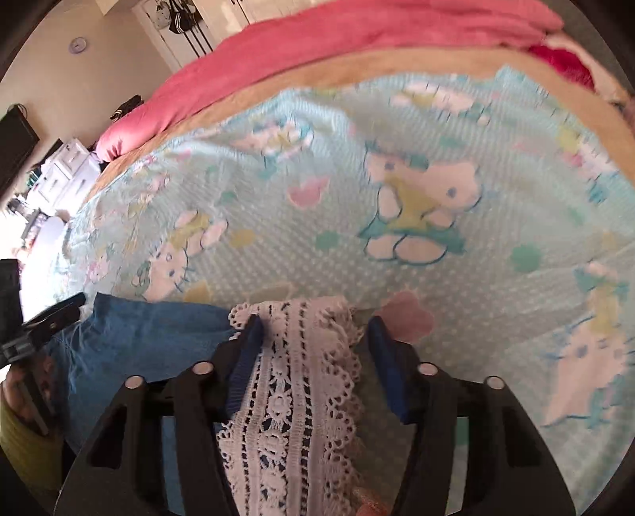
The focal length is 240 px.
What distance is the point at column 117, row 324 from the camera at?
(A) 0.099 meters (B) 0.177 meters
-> (B)
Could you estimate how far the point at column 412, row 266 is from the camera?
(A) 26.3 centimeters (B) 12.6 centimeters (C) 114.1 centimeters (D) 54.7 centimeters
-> (B)
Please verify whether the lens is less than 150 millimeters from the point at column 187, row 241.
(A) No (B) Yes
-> (A)
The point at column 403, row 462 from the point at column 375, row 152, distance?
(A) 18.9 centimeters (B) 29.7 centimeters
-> (A)
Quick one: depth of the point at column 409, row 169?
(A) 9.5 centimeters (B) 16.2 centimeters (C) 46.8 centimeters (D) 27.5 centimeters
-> (B)
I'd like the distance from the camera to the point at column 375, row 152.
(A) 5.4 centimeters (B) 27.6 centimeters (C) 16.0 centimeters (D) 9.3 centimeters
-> (C)
